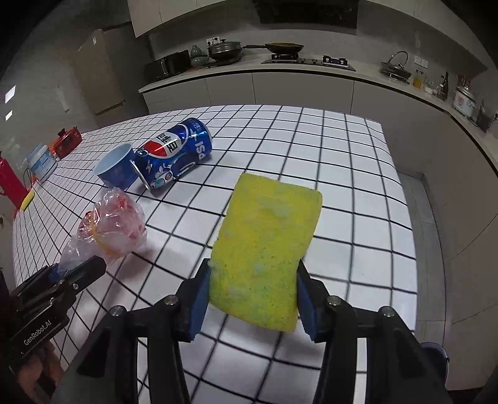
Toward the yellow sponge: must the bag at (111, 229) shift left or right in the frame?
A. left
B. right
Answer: B
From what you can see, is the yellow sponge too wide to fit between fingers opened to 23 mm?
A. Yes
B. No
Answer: A
